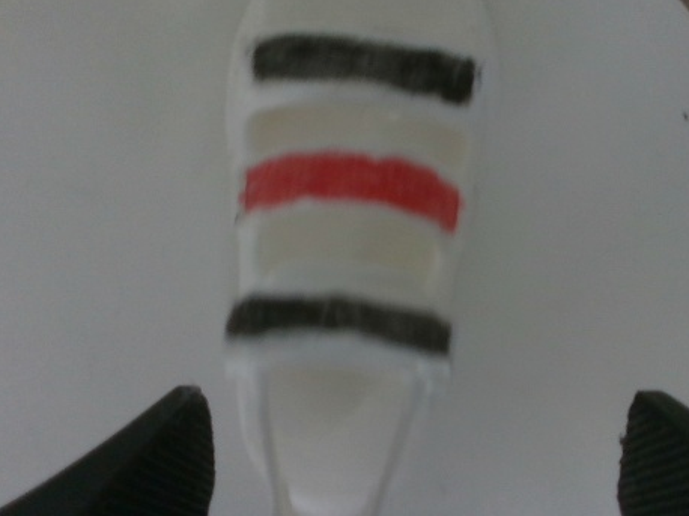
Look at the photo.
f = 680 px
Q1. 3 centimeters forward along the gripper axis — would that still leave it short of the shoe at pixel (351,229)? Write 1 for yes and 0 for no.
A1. 0

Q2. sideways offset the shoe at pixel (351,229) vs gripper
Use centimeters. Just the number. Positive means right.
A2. -1.1

